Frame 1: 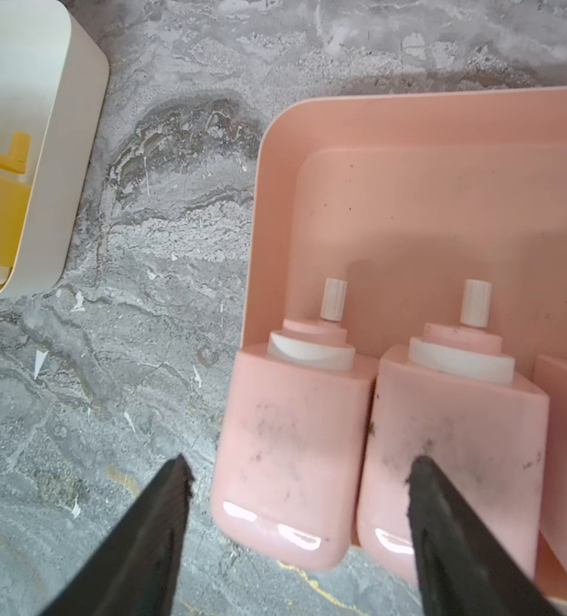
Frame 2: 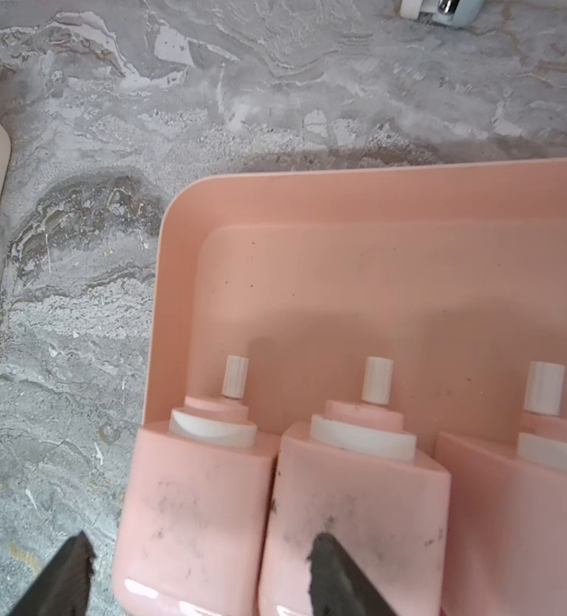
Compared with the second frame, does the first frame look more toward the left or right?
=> left
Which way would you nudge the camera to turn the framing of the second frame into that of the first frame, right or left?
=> left
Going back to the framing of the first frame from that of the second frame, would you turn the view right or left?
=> left
